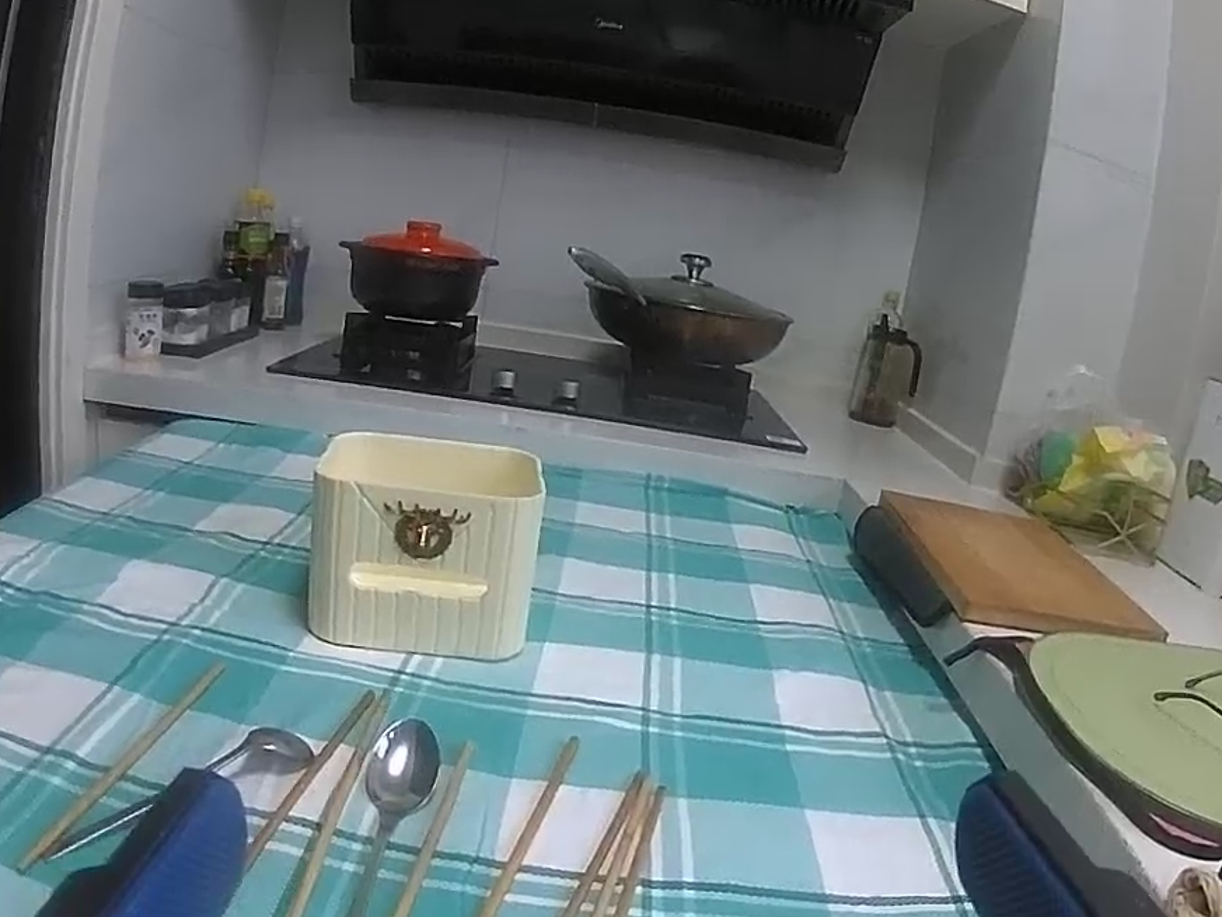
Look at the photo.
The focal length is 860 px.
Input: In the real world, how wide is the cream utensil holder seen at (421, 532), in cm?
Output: About 15.5 cm
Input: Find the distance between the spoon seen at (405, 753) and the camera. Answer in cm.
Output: About 45.6 cm
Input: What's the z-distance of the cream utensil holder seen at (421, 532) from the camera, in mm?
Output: About 566 mm
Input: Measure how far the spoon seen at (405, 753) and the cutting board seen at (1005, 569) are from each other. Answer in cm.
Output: About 55.5 cm
